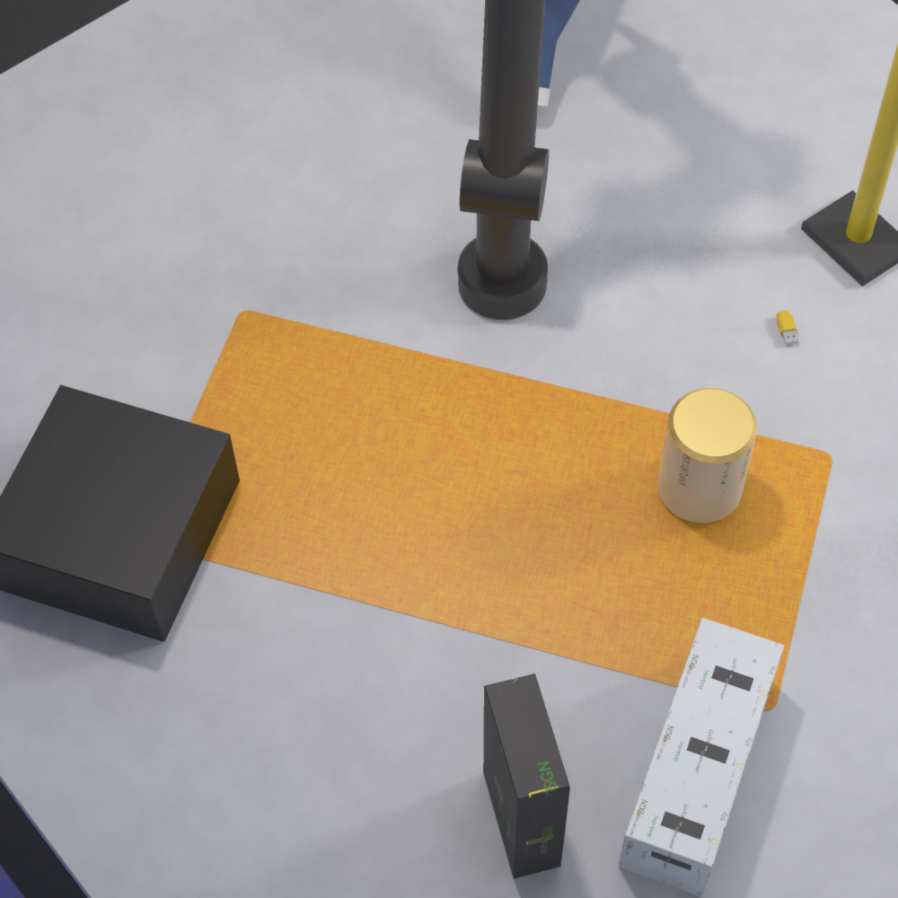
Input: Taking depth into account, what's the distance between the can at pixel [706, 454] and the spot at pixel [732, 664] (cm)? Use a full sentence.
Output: The real-world distance between the can at pixel [706, 454] and the spot at pixel [732, 664] is approximately 18 centimetres.
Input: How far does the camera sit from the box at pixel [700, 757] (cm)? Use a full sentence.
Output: The box at pixel [700, 757] appears at a camera distance of 143 centimetres.
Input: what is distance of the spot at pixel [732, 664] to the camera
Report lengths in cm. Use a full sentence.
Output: The spot at pixel [732, 664] has a depth from the camera of 147 centimetres.
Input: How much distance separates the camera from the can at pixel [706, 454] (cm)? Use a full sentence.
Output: As far as I can tell, the can at pixel [706, 454] is 152 centimetres from the camera.
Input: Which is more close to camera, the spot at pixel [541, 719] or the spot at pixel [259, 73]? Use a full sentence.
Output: Between the spot at pixel [259, 73] and the spot at pixel [541, 719], the nearer to the camera turns out to be the spot at pixel [541, 719].
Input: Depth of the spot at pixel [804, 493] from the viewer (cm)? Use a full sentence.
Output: In this image, the depth of the spot at pixel [804, 493] is roughly 163 centimetres.
